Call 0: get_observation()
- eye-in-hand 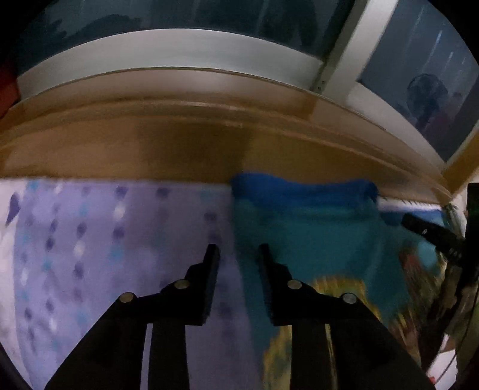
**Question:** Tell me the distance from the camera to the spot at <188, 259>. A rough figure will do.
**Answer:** 13 centimetres.

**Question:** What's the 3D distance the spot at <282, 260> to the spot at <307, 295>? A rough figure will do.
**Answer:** 7 centimetres.

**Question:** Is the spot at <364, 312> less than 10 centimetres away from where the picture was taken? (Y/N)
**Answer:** Y.

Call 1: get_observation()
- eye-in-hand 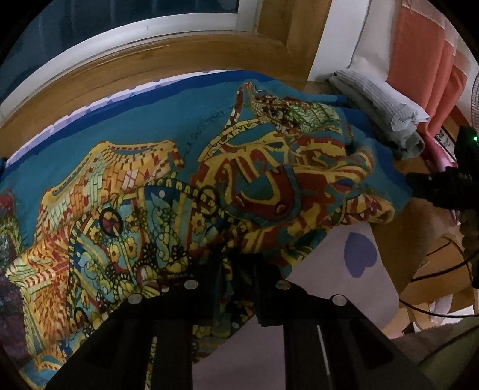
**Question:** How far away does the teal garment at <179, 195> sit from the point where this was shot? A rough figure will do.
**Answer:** 13 centimetres.

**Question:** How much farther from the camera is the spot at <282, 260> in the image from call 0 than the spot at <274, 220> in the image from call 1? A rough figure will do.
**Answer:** 2 centimetres.

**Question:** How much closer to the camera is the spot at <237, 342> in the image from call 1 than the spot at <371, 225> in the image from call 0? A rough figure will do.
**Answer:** 7 centimetres.

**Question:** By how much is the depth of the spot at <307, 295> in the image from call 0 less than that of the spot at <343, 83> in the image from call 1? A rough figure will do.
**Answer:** 22 centimetres.

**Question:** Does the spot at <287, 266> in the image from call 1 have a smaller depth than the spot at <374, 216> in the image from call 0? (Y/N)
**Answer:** Y.

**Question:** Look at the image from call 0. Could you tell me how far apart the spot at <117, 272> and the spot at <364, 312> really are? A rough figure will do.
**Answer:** 16 centimetres.

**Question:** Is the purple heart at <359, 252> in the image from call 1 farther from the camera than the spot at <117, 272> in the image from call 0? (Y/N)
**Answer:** Y.

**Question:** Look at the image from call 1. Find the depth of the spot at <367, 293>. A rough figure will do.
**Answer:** 12 centimetres.

